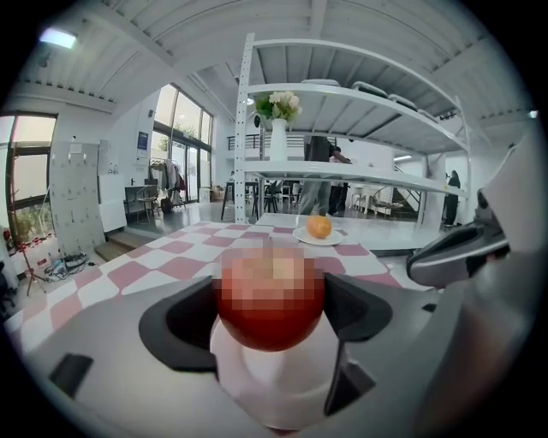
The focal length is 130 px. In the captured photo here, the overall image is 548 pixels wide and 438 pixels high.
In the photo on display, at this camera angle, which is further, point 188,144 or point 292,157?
point 292,157

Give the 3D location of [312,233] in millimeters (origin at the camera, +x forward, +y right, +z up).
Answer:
(353, 110, -50)

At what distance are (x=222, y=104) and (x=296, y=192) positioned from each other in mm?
5007

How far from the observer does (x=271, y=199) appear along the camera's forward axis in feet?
9.873

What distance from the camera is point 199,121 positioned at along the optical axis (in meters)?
4.062

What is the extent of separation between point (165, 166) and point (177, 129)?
5.158 ft

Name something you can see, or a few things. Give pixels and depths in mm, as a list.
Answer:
- apple (271,301): 76 mm

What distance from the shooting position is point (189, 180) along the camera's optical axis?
4.144 metres

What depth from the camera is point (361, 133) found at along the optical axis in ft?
3.104

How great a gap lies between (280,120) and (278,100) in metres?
0.104

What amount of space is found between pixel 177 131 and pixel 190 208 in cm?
259.2

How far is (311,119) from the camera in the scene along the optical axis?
0.826m

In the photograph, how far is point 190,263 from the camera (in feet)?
0.747

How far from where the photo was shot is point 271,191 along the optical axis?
2907mm

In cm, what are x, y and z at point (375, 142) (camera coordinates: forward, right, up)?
(99.2, 101.8, 74.1)

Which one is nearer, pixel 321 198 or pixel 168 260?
pixel 168 260

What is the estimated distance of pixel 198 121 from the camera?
4.003 meters

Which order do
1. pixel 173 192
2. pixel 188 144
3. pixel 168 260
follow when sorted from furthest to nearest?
pixel 188 144, pixel 173 192, pixel 168 260
